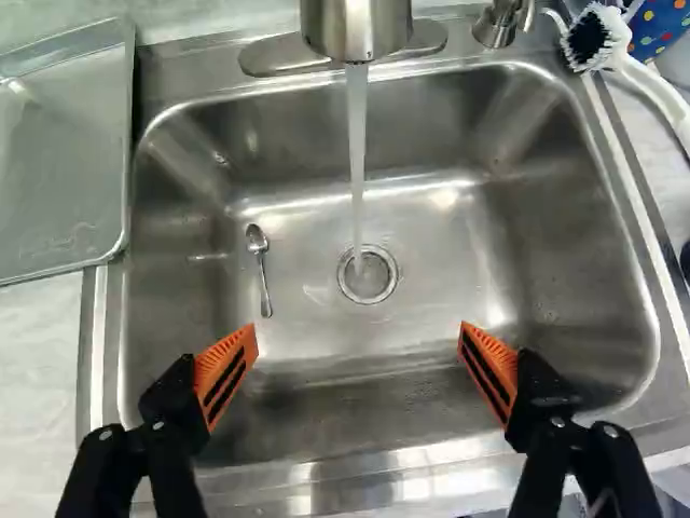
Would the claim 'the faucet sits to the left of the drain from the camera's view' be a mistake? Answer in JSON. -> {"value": "yes"}
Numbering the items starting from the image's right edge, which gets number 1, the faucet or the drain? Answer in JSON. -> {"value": "the faucet"}
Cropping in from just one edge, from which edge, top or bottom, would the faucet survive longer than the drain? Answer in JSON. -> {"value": "bottom"}
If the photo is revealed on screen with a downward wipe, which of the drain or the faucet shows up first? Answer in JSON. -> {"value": "the faucet"}
